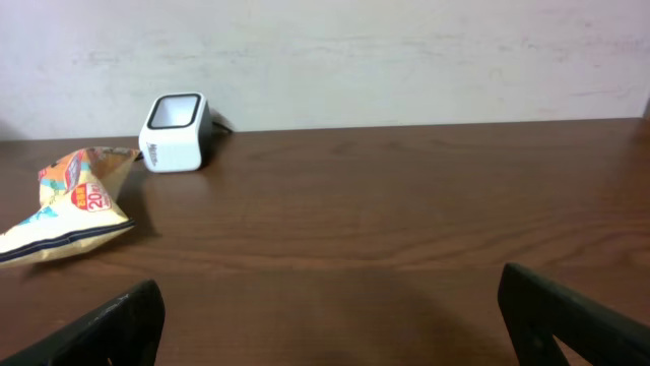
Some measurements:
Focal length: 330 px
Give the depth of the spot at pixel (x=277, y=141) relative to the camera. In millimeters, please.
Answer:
569 millimeters
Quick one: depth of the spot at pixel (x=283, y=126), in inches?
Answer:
24.1 inches
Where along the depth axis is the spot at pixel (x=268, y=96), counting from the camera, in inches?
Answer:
22.9 inches
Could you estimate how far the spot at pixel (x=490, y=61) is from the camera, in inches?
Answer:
21.3 inches
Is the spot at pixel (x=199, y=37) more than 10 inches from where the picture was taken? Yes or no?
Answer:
yes
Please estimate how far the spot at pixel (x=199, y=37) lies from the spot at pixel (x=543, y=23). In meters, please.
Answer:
0.545 meters
